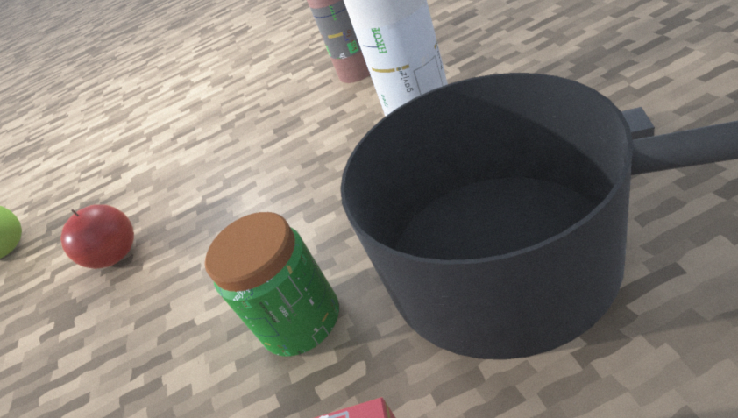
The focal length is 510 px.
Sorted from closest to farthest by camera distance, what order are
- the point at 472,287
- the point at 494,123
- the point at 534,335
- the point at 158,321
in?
the point at 472,287
the point at 534,335
the point at 494,123
the point at 158,321

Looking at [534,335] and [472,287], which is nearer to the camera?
[472,287]

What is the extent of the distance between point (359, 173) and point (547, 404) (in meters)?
0.215

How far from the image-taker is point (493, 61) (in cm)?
65.3

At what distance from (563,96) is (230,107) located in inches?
22.13

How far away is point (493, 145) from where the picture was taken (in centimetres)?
46.7

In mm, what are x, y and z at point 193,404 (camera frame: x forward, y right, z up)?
(424, -147, -164)

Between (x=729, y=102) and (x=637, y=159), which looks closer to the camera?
(x=637, y=159)

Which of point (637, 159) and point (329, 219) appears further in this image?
point (329, 219)

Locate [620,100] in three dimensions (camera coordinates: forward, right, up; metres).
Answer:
(0.522, 0.259, 0.112)

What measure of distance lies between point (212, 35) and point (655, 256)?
0.989m

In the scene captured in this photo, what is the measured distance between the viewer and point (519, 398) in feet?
1.121

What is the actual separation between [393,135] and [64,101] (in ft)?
3.172

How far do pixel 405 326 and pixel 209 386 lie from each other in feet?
0.576

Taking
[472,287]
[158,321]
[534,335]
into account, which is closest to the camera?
[472,287]

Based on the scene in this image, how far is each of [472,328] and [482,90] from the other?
20.3 centimetres

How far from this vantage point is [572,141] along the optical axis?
1.360ft

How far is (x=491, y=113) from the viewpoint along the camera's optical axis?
1.455ft

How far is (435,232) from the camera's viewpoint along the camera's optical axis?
0.468m

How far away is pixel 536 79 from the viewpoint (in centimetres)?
40.1

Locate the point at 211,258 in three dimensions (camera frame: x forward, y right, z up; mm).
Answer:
(381, -118, -38)

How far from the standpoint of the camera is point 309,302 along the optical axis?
15.56 inches

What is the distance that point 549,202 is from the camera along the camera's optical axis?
450 millimetres
